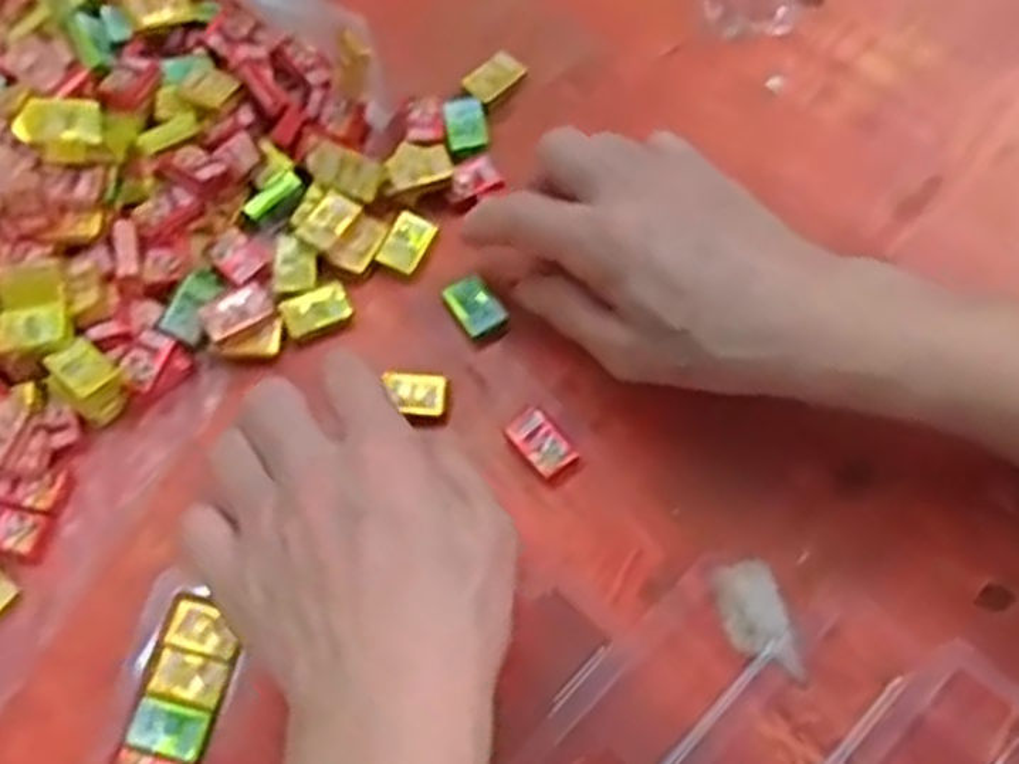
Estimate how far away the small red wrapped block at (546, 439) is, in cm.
39.7
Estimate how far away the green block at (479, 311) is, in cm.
41.9
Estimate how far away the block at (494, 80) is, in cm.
46.2
